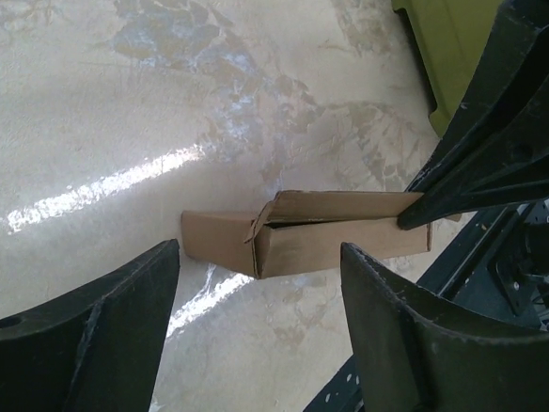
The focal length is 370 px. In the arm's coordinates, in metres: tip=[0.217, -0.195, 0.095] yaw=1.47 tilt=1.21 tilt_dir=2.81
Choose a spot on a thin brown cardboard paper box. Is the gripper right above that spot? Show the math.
Thin brown cardboard paper box: at (294, 237)
Going straight down, the gripper lands at: (243, 253)
Gap right in the picture ~ 0.019 m
Gap up in the picture ~ 0.007 m
Picture right, in the arm's axes = (cos(yaw), sin(yaw)) = (cos(1.47), sin(1.47)) = (0.101, 0.995)
Picture up, in the arm's axes = (-sin(yaw), cos(yaw)) = (-0.995, 0.101)
Move = gap right * picture right + gap up * picture up = 0.019 * (0.101, 0.995) + 0.007 * (-0.995, 0.101) = (-0.005, 0.020) m
New position = tip + move = (0.217, -0.195) + (-0.005, 0.020) = (0.212, -0.175) m
Length of the move = sqrt((-0.005)**2 + 0.020**2) = 0.021 m
Lined up (within 0.02 m)? 0.021 >= 0.02, so no
